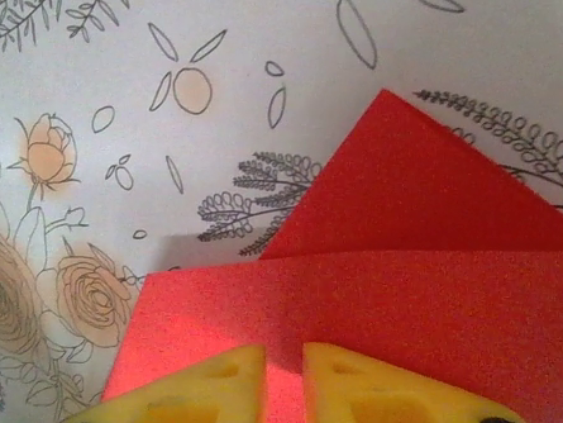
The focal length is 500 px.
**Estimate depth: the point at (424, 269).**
80 millimetres

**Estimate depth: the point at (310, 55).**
84 millimetres

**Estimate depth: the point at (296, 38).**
84 millimetres

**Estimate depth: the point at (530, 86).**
71 millimetres

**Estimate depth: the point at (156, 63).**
99 millimetres

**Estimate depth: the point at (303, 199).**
91 millimetres

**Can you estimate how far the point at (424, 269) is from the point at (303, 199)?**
25 millimetres

